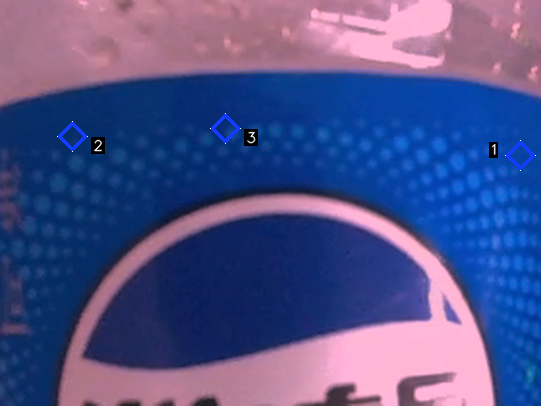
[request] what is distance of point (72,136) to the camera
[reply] About 53 mm
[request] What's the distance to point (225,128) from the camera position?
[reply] About 52 mm
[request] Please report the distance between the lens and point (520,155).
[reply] About 59 mm
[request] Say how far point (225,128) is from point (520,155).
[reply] About 24 mm
